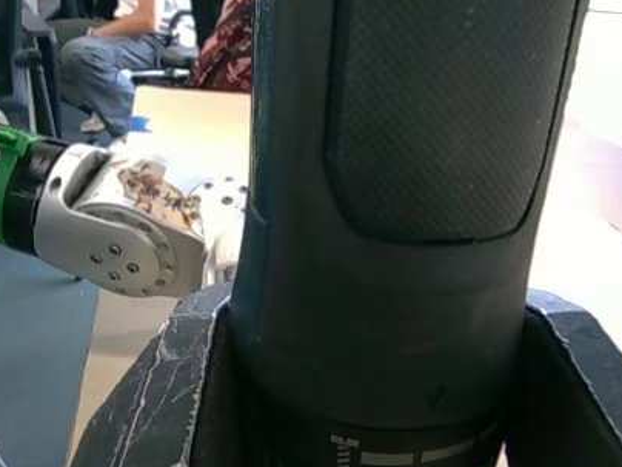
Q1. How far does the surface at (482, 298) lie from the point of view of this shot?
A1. Approximately 2.6 in

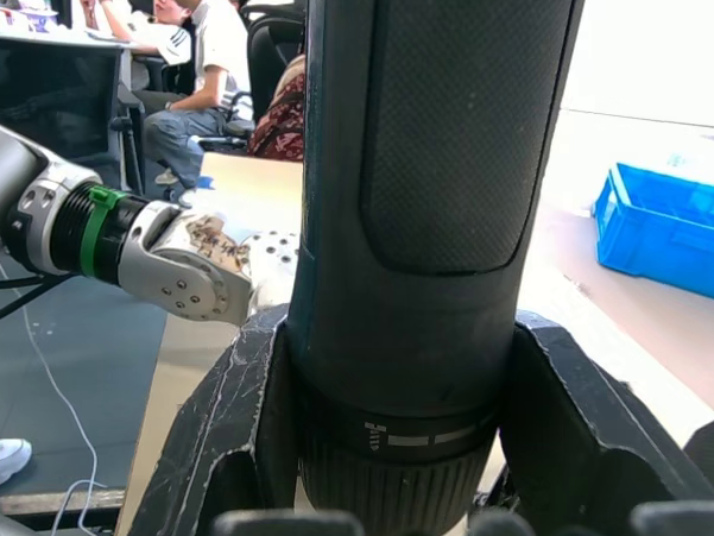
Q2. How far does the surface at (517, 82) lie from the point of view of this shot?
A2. Approximately 2.2 in

